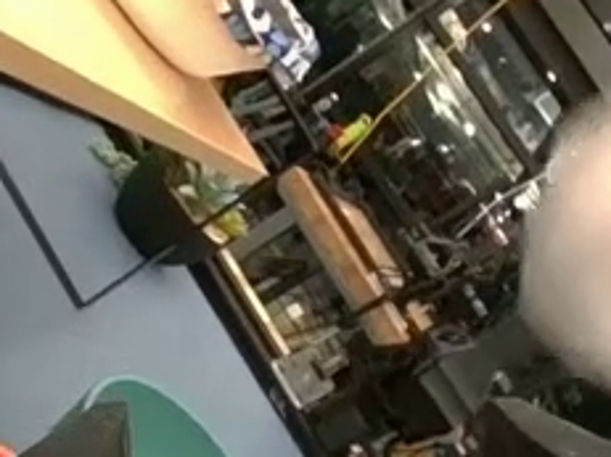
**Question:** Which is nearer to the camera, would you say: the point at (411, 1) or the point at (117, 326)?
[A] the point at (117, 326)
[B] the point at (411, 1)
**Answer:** A

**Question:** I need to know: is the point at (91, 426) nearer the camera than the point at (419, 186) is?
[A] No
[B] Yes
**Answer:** B

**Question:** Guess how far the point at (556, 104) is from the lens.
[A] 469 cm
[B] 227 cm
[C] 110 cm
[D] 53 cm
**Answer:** B

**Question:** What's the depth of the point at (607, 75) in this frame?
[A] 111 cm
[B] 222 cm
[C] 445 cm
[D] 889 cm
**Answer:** B

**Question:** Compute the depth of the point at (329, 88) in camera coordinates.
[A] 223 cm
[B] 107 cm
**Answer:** A

